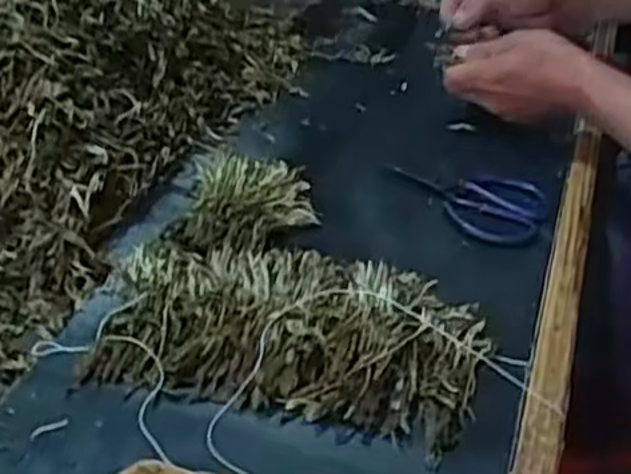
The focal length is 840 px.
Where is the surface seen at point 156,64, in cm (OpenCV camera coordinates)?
(-14.2, -15.4, 75.0)

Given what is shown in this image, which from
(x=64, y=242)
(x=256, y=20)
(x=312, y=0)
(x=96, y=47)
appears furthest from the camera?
(x=312, y=0)

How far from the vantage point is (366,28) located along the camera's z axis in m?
1.060

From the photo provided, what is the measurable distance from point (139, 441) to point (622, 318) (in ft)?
1.347

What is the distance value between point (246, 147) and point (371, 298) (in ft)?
0.918

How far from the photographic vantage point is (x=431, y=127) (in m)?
0.850

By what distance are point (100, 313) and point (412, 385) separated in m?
0.225

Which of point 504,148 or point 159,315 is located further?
point 504,148

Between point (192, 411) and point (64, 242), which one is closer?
point (192, 411)

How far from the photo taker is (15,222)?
630mm

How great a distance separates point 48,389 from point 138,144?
0.228 m

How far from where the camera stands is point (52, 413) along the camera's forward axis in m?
0.529

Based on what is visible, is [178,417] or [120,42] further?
[120,42]

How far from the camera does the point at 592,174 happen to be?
0.765 meters

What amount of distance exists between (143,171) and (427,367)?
0.295m

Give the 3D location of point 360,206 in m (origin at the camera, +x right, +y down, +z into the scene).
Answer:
(0.037, -0.025, 0.676)

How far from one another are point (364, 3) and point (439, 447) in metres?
0.702

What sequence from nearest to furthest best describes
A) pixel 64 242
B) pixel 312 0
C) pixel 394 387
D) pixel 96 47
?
1. pixel 394 387
2. pixel 64 242
3. pixel 96 47
4. pixel 312 0

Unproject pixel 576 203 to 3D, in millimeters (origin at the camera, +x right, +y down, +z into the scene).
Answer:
(225, -29, 716)

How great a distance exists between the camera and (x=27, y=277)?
0.622 metres

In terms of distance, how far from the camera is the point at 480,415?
0.544 meters

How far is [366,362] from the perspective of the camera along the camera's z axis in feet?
1.769

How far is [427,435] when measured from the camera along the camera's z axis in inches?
20.27
